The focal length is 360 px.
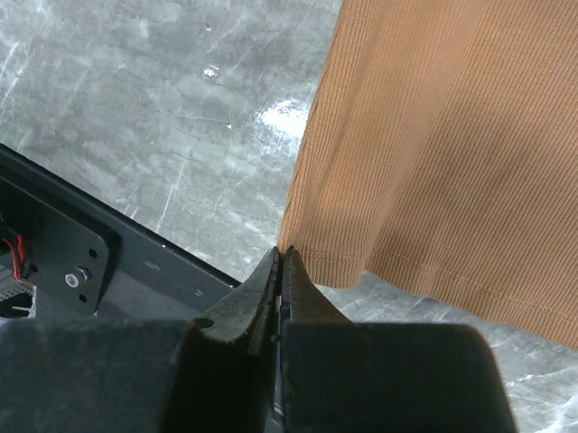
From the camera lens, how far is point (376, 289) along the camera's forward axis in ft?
0.608

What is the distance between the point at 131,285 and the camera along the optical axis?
0.753 feet

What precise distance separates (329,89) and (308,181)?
38mm

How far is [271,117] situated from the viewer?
0.168 m

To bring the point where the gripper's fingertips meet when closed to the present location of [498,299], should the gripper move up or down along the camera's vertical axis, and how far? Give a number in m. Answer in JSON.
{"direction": "down", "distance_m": 0.021}

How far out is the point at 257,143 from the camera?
174 millimetres

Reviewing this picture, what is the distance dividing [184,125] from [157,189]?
42mm

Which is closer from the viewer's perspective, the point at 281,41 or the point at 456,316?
the point at 281,41

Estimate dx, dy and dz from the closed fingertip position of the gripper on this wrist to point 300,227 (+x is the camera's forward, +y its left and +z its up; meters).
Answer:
(0.009, -0.007, 0.013)

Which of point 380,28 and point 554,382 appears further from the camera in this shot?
point 554,382

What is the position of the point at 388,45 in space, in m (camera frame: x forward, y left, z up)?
(0.140, -0.037, 0.067)

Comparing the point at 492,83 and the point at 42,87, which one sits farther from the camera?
the point at 42,87

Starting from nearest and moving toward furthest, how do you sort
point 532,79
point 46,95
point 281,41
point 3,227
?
point 532,79, point 281,41, point 46,95, point 3,227

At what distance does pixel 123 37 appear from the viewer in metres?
0.174

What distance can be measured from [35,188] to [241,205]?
0.138m

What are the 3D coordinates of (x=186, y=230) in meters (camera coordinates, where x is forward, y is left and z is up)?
(0.205, 0.063, -0.009)

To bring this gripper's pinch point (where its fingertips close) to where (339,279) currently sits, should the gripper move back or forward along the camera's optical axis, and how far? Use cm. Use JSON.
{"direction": "forward", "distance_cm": 2.3}

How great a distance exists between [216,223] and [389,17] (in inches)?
5.11

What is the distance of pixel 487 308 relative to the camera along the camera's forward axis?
16.7cm

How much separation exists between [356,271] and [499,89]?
0.323ft

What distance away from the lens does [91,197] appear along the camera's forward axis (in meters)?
0.217

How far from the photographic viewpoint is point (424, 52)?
0.454 feet

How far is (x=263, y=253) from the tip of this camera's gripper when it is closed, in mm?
49

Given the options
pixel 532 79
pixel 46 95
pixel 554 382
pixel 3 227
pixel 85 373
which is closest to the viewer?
pixel 85 373

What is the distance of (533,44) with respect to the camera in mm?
129

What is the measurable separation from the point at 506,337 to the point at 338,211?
107 millimetres

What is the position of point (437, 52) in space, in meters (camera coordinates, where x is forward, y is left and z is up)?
(0.138, -0.055, 0.063)
